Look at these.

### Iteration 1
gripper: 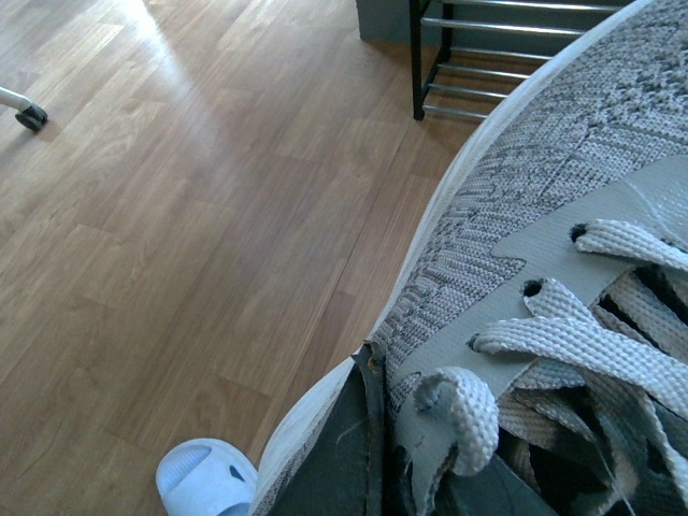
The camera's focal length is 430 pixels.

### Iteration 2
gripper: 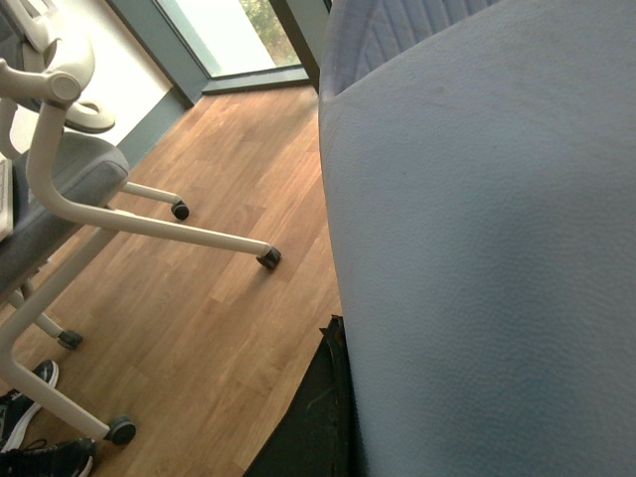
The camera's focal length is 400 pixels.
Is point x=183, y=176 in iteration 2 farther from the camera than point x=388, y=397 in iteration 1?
Yes.
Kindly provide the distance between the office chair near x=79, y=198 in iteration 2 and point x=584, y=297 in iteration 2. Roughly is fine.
Approx. 70 cm.
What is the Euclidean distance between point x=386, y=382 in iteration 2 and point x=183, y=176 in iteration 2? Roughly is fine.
Approx. 149 cm.
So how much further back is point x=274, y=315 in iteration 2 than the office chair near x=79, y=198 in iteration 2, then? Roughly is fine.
Approx. 25 cm.
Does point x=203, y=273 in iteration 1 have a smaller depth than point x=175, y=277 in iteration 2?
Yes.
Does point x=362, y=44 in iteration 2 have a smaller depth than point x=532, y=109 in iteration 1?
Yes.
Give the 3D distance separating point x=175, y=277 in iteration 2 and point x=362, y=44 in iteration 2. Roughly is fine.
Approx. 113 cm.
